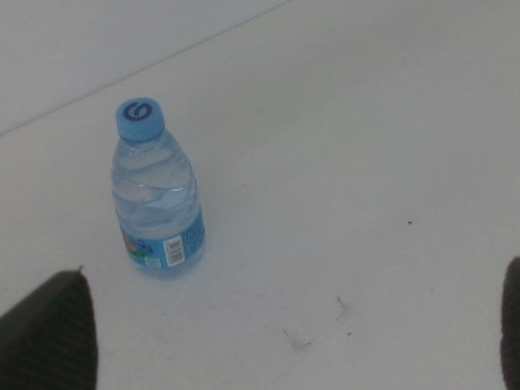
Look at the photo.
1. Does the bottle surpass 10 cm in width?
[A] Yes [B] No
[B] No
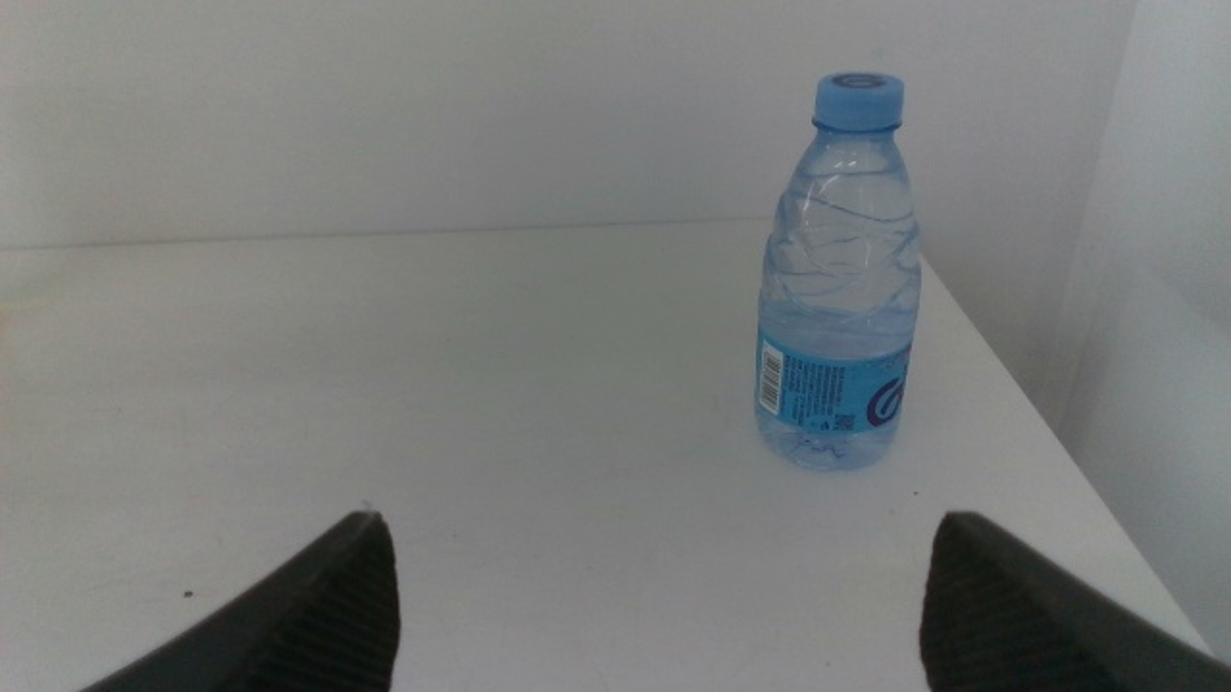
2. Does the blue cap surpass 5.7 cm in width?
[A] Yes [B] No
[B] No
